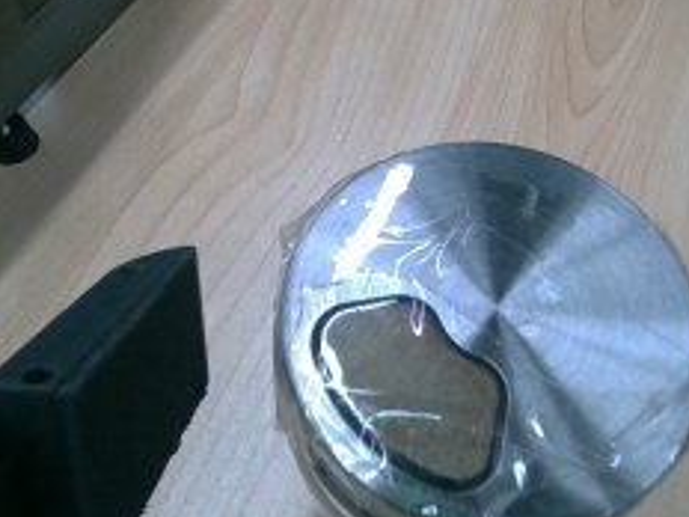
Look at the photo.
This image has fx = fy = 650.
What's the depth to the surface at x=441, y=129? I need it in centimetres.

About 30.4 centimetres from the camera.

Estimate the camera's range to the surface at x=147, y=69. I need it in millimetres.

Roughly 326 millimetres from the viewpoint.

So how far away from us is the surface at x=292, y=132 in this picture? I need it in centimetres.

Maybe 30.3 centimetres.

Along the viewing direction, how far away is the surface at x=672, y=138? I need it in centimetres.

That's 30.3 centimetres.

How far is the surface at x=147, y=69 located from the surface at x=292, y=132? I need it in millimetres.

My estimate is 86 millimetres.

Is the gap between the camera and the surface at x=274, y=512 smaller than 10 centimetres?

no

